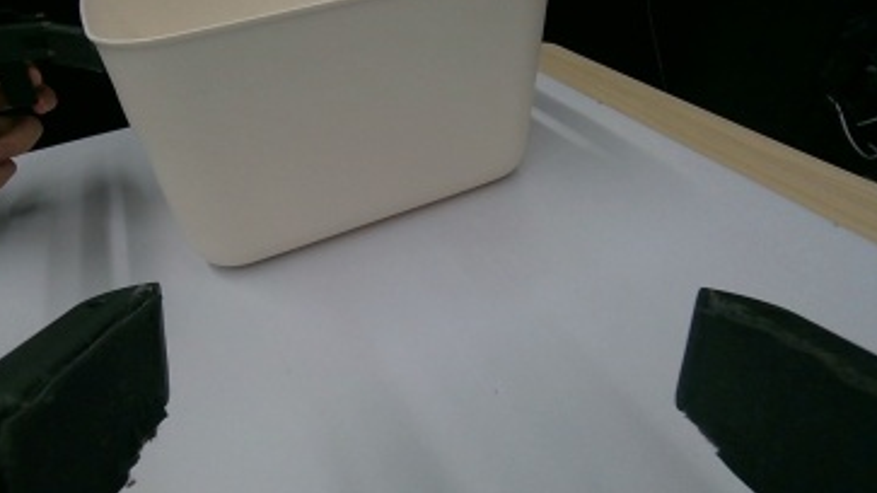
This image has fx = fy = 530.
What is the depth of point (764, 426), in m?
0.069
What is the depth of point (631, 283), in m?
0.290
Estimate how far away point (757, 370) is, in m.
0.070
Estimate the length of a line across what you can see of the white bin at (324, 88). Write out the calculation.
True size ≈ 24.0 cm
Opposite edges: (129, 118), (527, 118)
Size in the image = 527 - 129 = 398 px
